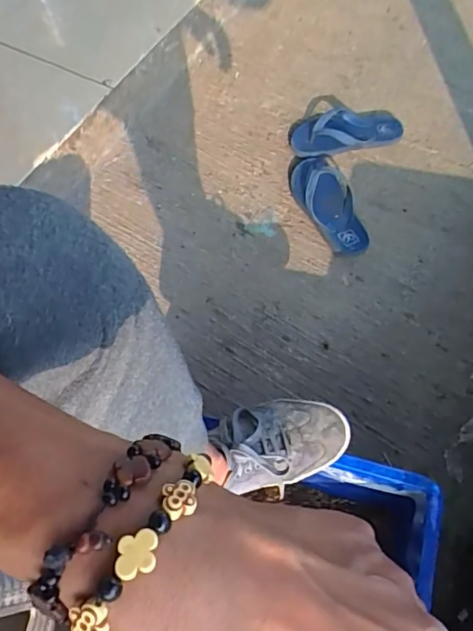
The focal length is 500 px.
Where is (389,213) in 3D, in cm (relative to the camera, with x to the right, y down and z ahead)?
(32.4, -21.5, 106.7)

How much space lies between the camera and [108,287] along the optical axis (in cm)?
26.0

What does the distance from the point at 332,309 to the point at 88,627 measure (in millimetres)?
878

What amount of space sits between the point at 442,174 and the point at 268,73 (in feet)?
1.672

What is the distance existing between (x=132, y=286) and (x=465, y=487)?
0.732 m

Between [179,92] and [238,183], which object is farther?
[179,92]

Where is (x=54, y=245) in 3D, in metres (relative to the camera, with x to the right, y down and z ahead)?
(-0.085, -0.033, 0.235)

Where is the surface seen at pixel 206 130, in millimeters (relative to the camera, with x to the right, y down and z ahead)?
(-72, -438, 1199)

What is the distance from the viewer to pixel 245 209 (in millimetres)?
1088

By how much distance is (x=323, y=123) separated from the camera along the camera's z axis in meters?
1.158

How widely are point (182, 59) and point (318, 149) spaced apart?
0.447 m

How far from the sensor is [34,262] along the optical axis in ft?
0.738

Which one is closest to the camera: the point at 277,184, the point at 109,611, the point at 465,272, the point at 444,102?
the point at 109,611

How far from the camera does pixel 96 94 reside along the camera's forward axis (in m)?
1.100

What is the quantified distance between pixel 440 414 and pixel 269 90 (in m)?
0.864

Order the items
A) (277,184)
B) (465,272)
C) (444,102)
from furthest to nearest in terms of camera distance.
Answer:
(444,102) → (277,184) → (465,272)

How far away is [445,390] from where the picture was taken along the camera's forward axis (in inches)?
35.03

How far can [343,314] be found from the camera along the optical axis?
0.959 meters

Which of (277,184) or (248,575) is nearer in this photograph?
(248,575)

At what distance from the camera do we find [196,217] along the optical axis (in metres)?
1.091

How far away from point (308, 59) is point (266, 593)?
137.1cm

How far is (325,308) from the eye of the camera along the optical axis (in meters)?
0.967
